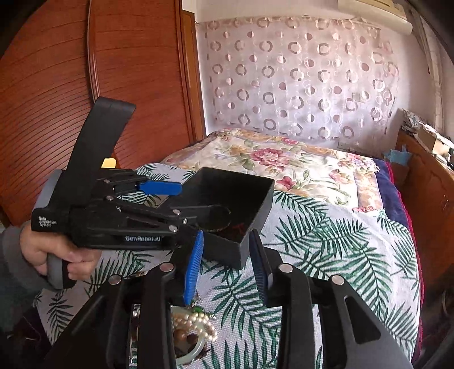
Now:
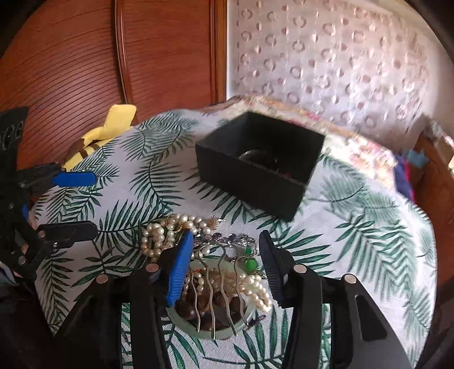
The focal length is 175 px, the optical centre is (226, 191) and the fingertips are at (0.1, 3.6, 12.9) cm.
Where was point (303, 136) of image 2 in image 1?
[253, 184]
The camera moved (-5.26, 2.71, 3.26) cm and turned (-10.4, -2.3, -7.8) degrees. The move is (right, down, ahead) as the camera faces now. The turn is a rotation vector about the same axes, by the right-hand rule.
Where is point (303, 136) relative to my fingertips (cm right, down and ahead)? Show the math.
Match in image 1: (253, 184)
Lens distortion: too large to triangulate
Depth ~ 22.3 cm
Right of the camera ~ 11.0 cm
Down from the camera ~ -7.8 cm
From the fingertips = (right, down, depth) - fingertips = (11.0, -7.8, 22.3) - (0.1, 3.6, 12.9) = (10.9, -11.4, 9.4) cm
Would the fingertips close on that exact spot? no
